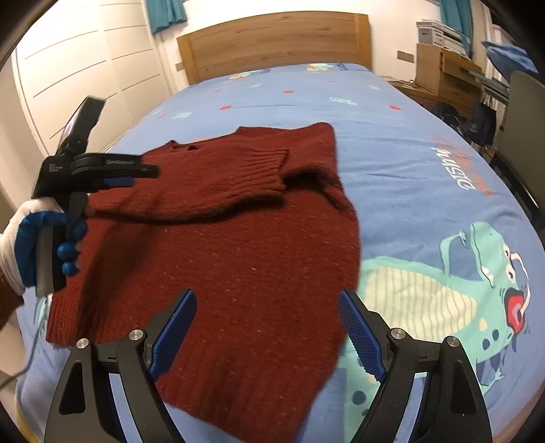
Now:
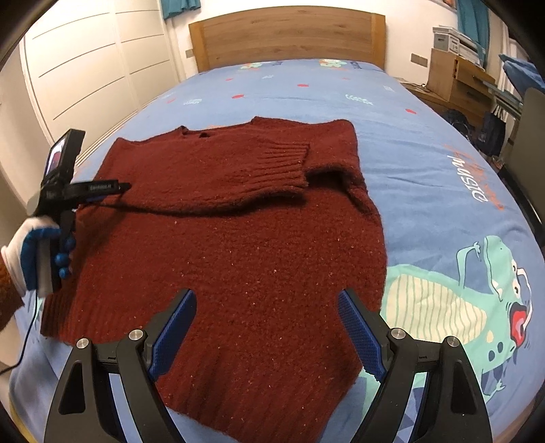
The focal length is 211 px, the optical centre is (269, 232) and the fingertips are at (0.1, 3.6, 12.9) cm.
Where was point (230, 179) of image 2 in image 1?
[213, 188]
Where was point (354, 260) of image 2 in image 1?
[328, 255]
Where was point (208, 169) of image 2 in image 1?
[195, 180]
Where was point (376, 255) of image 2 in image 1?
[349, 249]
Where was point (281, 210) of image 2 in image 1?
[259, 213]
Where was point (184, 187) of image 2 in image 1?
[173, 197]
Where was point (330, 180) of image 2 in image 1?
[307, 181]
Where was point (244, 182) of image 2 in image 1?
[226, 189]
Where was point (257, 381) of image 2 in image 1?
[238, 371]
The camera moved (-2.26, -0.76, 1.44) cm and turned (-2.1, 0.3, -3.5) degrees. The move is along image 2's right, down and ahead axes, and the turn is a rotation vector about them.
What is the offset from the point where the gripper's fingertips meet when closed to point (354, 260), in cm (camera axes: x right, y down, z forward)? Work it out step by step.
Match in image 1: (328, 255)
Lens distortion: too large to triangulate
Depth ≈ 17.4 cm
Right of the camera ≈ 7.5 cm
Down from the camera ≈ 2.5 cm
Offset = (right, down, depth) - fingertips = (7.5, 2.5, 17.4) - (0.1, 3.6, 12.9) = (7.4, -1.1, 4.5) cm
Between the fingers? no
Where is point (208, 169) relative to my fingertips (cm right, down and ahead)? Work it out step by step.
Match in image 1: (195, 180)
Lens distortion: too large to triangulate
Depth ≈ 25.9 cm
Right of the camera ≈ -7.9 cm
Down from the camera ≈ -8.1 cm
Offset = (right, down, depth) - fingertips = (-7.9, -8.1, 25.9) - (0.1, 3.6, 12.9) = (-8.0, -11.7, 13.0) cm
Between the fingers? no
